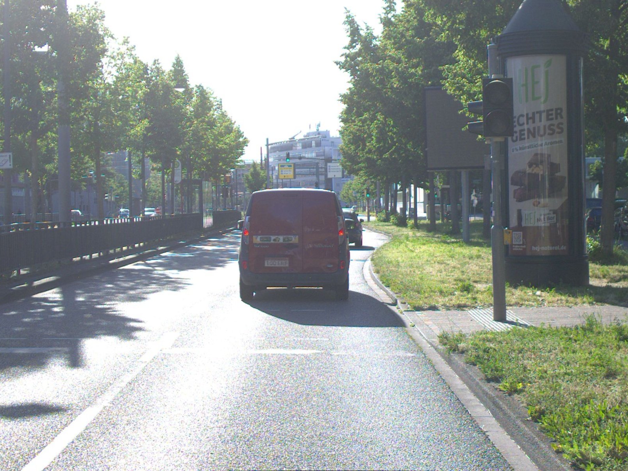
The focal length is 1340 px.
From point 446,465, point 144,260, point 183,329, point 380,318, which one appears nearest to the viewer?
point 446,465

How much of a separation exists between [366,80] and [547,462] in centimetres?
5083

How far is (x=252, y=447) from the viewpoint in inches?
347

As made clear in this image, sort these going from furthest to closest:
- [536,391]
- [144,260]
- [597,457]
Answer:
1. [144,260]
2. [536,391]
3. [597,457]

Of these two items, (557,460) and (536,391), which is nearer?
(557,460)

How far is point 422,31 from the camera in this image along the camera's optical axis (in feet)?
159

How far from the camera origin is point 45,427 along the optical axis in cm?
974

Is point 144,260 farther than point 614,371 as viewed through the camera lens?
Yes

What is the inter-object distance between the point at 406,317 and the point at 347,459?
10835mm

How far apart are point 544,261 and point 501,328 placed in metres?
6.10

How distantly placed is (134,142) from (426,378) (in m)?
29.3

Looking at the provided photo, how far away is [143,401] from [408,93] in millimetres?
47714

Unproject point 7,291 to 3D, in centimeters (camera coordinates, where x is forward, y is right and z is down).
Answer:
(2265, -516, 93)

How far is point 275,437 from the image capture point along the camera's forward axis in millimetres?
9303

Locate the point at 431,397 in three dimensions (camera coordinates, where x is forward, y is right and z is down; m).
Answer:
(11.25, 0.98, 1.35)

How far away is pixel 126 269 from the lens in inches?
1288

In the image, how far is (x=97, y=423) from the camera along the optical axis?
9810 mm

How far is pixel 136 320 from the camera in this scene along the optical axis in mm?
18505

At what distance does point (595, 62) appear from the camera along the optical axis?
27805 mm

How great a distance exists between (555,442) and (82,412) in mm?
3860

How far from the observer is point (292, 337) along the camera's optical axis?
16181mm

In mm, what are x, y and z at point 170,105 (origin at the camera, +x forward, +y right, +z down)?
(48425, -5178, -4638)
